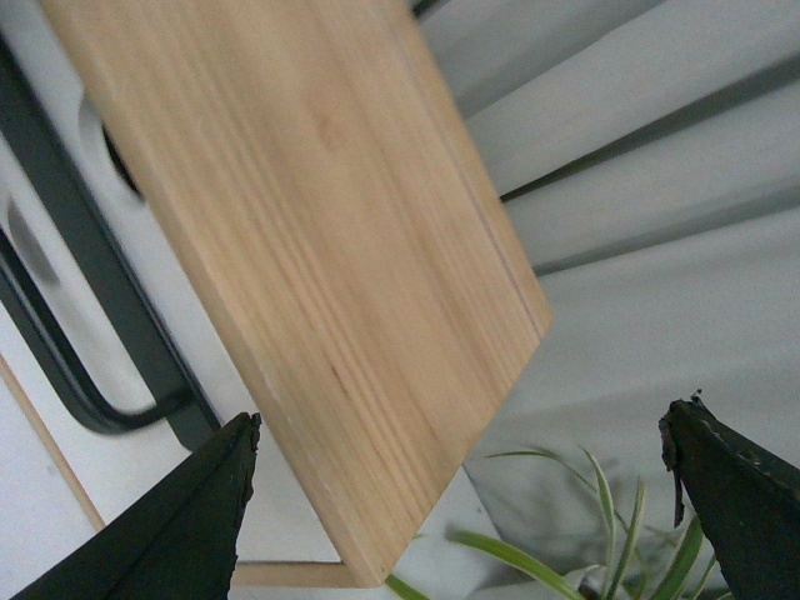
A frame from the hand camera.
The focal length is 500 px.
* **forward reach from the gripper tips to the potted spider plant (meters):** 0.181
* **the potted spider plant vertical offset from gripper line, tool frame (meters):** down: 0.359
* **lateral correction for the potted spider plant:** right
